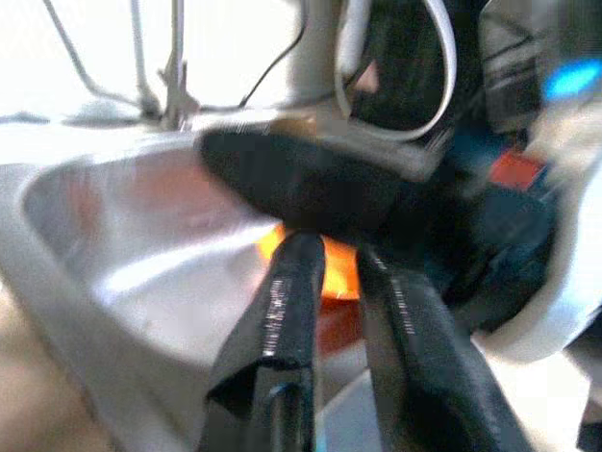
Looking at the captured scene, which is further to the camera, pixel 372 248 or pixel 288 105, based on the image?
pixel 288 105

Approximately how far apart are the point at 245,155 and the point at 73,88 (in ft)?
1.560

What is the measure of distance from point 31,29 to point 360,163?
0.483 metres

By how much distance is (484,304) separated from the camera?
0.106 meters

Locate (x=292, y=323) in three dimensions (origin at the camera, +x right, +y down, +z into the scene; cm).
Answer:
(-0.1, 1.7, 6.6)

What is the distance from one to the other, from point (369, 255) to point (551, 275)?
46 millimetres

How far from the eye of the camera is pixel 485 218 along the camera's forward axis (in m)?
0.100

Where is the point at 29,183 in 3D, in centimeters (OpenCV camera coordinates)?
(-24.6, -3.9, 35.4)

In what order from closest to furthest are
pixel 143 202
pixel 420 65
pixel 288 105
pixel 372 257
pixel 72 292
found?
pixel 372 257 → pixel 72 292 → pixel 143 202 → pixel 420 65 → pixel 288 105

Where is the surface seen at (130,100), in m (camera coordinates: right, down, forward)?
(-0.230, -0.169, 0.527)

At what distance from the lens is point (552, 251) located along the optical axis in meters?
0.097

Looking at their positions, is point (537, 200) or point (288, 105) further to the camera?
point (288, 105)

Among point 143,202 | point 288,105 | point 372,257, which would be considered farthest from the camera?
point 288,105

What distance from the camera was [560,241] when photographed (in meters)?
0.095

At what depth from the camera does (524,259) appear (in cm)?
9.9

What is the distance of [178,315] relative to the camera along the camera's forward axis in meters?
0.472

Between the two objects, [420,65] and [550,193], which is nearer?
[550,193]

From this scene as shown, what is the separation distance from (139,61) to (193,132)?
11.7 cm

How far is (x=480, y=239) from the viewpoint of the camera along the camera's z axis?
0.331 feet

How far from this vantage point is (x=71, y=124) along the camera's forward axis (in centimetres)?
47.2

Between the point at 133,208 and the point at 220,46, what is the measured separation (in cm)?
29.8

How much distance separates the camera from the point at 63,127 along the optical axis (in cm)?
46.4

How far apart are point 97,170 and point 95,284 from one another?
0.422ft
